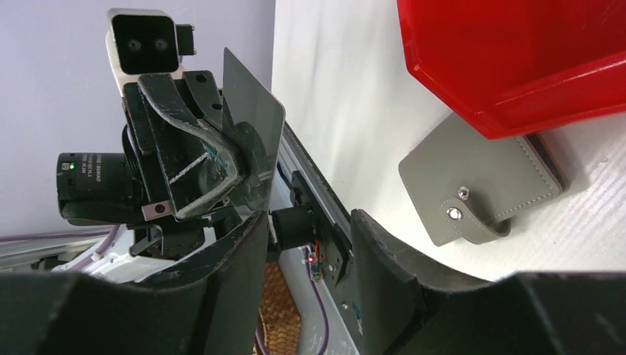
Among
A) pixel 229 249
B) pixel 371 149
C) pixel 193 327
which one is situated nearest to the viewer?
pixel 193 327

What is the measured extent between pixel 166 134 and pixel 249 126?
9.8cm

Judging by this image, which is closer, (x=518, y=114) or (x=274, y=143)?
(x=274, y=143)

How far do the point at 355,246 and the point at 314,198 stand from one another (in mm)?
360

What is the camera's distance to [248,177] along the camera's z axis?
0.156m

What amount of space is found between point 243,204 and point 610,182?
18.0 centimetres

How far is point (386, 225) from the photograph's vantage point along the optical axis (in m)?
0.334

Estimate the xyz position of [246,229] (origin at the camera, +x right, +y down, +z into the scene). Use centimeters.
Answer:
(-2.3, 1.8, 11.4)

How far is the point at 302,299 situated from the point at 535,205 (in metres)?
0.545

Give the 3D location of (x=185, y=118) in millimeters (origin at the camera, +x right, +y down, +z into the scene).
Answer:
(-76, -36, 192)

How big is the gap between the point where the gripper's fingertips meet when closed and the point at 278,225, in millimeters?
319

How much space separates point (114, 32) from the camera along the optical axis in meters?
0.214

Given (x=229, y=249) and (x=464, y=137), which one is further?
(x=464, y=137)

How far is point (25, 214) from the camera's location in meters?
0.627

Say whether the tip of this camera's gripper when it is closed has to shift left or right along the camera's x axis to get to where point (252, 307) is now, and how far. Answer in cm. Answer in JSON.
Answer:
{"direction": "left", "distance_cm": 1.8}

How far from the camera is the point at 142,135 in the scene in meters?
0.212

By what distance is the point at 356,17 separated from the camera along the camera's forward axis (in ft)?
1.069

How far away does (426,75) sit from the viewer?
0.151 metres

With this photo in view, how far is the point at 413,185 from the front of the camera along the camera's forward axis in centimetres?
25.8

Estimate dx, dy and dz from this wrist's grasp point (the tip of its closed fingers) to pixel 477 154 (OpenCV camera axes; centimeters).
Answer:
(10.5, -3.2, 4.9)

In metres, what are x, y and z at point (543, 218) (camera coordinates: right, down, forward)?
(0.133, 0.023, 0.182)

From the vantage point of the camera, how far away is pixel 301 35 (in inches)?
18.24

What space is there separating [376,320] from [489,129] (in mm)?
125

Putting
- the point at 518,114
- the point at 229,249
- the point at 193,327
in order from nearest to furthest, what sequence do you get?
the point at 193,327 < the point at 229,249 < the point at 518,114

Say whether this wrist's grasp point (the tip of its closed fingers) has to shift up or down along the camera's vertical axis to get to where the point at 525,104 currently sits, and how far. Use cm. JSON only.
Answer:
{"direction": "up", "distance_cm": 5.0}

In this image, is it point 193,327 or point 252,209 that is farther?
point 252,209

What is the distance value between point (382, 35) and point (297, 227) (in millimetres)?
282
